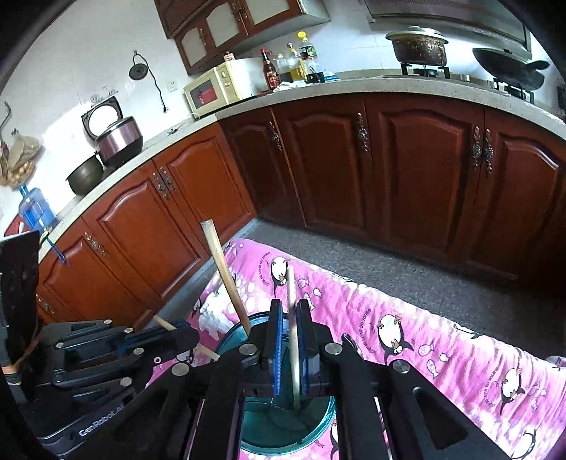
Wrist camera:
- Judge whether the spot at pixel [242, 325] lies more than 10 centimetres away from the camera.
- yes
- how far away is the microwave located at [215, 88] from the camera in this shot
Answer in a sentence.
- The depth is 102.5 centimetres.
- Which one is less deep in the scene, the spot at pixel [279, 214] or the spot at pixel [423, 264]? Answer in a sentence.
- The spot at pixel [423, 264] is closer.
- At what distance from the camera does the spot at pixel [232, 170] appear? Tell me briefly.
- 118.2 centimetres from the camera.
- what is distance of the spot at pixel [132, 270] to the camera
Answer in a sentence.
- It's 88.7 centimetres away.
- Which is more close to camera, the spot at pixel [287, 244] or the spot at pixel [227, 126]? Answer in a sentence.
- The spot at pixel [227, 126] is closer to the camera.
